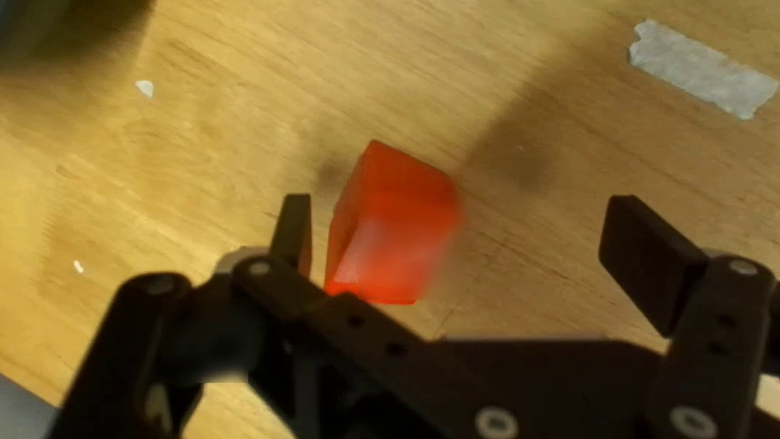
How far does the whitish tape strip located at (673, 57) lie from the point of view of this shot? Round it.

15 centimeters

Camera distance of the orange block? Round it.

16 centimeters

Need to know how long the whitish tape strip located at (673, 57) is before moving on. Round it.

4 centimeters

